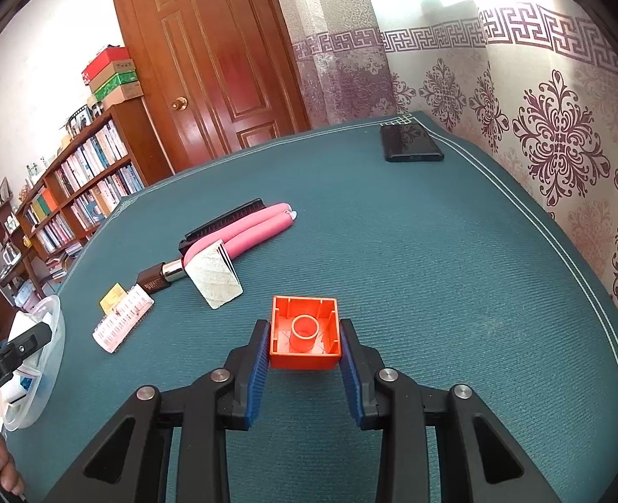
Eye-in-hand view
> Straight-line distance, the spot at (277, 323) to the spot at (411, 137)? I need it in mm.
346
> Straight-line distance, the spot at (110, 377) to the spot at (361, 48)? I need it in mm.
660
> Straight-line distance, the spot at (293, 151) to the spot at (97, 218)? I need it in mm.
1453
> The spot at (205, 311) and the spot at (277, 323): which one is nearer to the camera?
spot at (277, 323)
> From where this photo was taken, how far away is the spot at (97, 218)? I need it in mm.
1131
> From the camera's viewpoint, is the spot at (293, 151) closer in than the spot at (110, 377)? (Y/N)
N
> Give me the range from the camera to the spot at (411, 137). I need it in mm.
335
